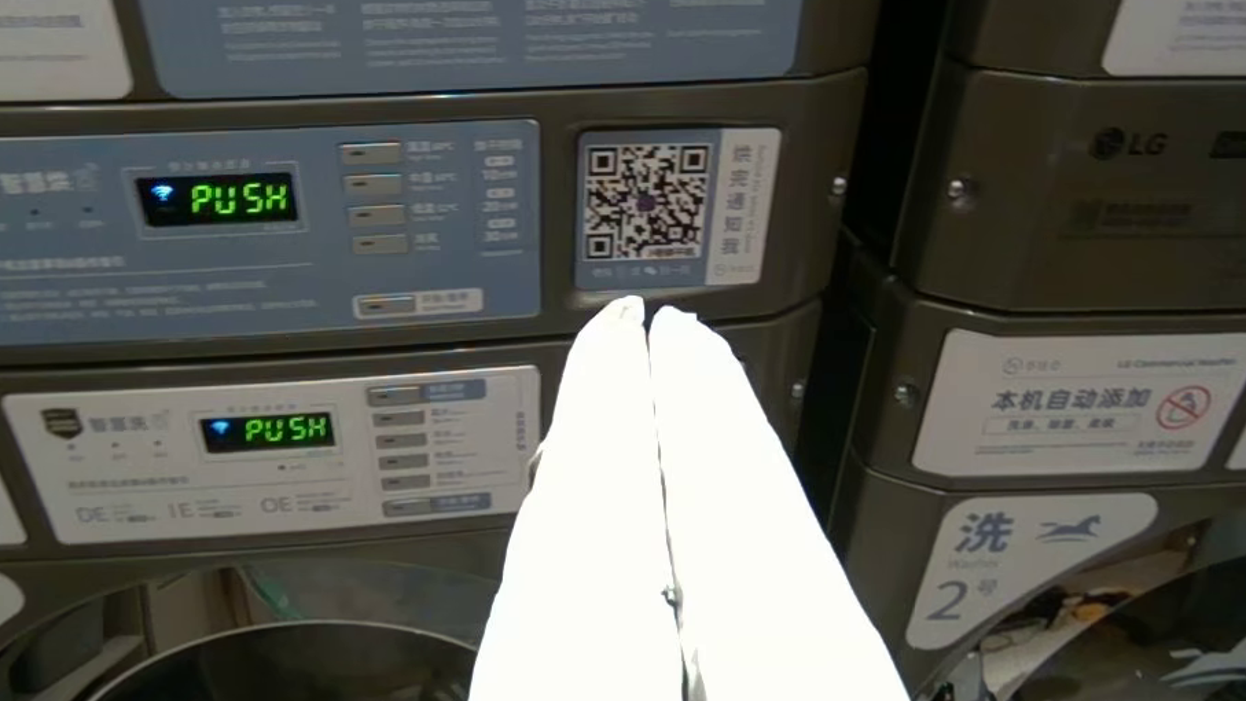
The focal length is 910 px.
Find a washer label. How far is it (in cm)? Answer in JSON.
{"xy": [1091, 404], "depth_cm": 55.1}
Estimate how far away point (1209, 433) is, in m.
0.57
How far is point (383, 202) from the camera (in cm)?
42.5
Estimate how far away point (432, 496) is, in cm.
53.1
